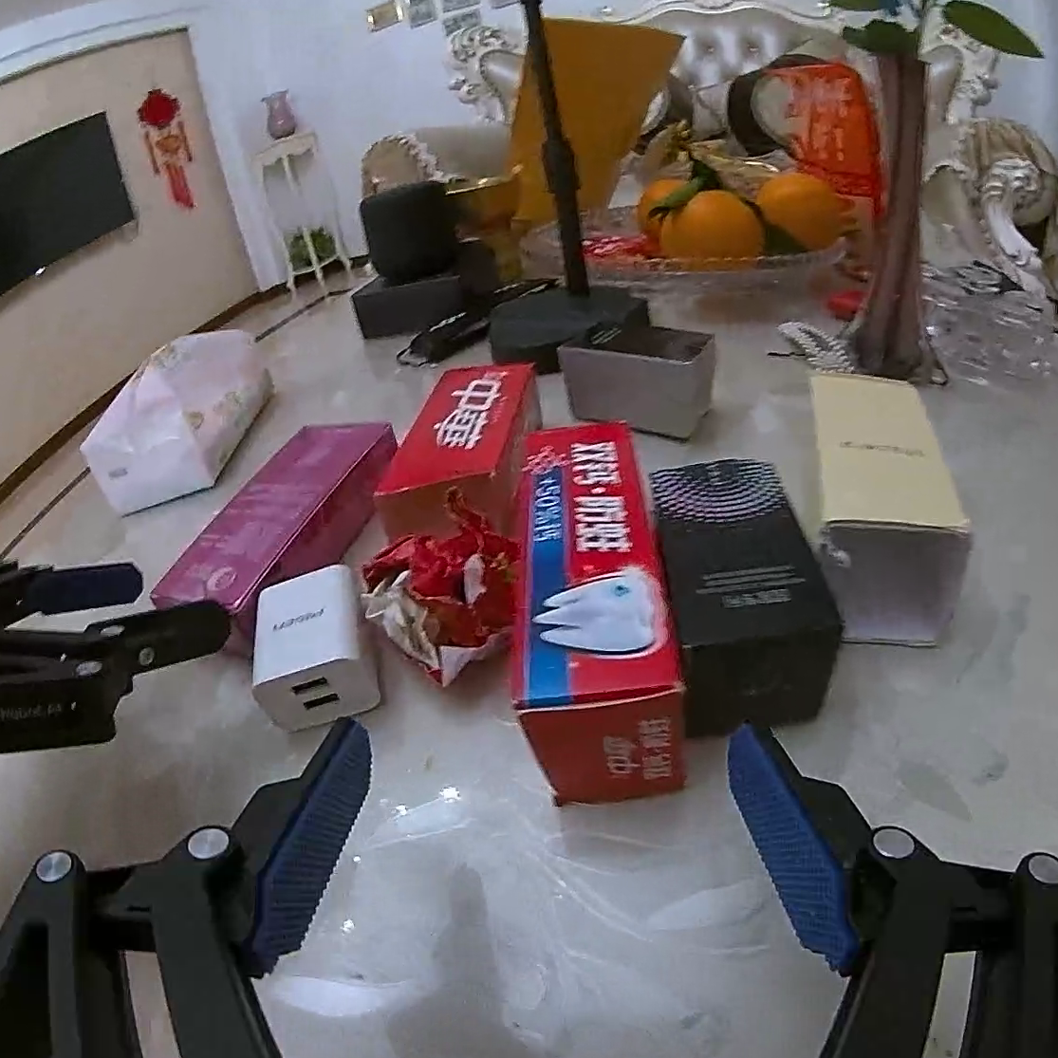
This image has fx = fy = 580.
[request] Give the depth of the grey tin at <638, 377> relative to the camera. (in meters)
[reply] Approx. 0.250 m.
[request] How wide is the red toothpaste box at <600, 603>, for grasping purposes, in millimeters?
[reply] Approx. 34 mm.
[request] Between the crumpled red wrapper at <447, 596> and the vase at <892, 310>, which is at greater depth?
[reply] The vase.
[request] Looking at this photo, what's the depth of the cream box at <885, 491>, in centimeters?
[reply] Approx. 14.7 cm.
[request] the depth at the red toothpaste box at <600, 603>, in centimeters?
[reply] Approx. 13.0 cm.
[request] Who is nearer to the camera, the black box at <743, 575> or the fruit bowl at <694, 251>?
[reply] The black box.
